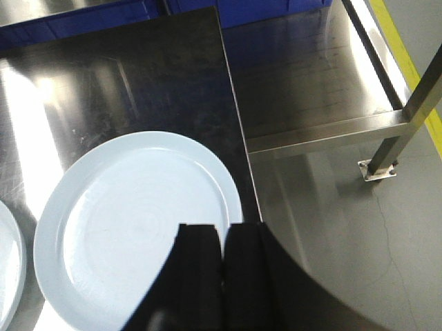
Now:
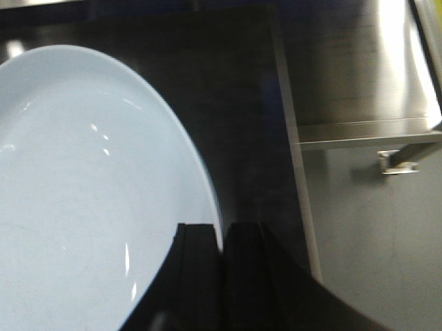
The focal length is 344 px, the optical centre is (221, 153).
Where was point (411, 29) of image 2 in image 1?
[359, 47]
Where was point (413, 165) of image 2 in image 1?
[390, 170]
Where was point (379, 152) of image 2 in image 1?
[358, 163]
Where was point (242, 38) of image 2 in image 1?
[192, 29]
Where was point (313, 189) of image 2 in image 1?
[304, 206]
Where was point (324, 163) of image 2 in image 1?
[311, 181]
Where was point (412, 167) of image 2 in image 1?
[390, 172]
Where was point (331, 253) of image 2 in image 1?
[330, 265]
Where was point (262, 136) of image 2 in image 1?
[211, 90]
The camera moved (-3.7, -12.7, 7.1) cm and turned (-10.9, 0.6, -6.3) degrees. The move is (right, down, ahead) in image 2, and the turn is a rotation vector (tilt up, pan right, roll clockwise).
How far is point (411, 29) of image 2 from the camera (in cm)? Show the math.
Same point in image 1: (359, 47)
Lens distortion: small
Corrected for the turn = (359, 47) rotated by (10.9, -0.6, 6.3) degrees = (381, -12)
Parallax in y = -12 - 29 = -41 px
Pixels from centre = -12 - 153 = -165 px
Depth = (focal length * move down - pixels from centre * move ahead) / parallax = (344 * (-12.7) - (-165) * 7.1) / (-41) = (-4368.8 - (-1171.5)) / (-41) = -3197.3 / (-41) = 78.0 cm
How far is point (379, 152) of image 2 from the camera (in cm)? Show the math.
Same point in image 1: (358, 163)
Lens distortion: small
Corrected for the turn = (358, 163) rotated by (10.9, -0.6, 6.3) degrees = (357, 112)
Parallax in y = 112 - 152 = -40 px
Pixels from centre = 112 - 153 = -41 px
Depth = (focal length * move down - pixels from centre * move ahead) / parallax = (344 * (-12.7) - (-41) * 7.1) / (-40) = (-4368.8 - (-291.1)) / (-40) = -4077.7 / (-40) = 101.9 cm
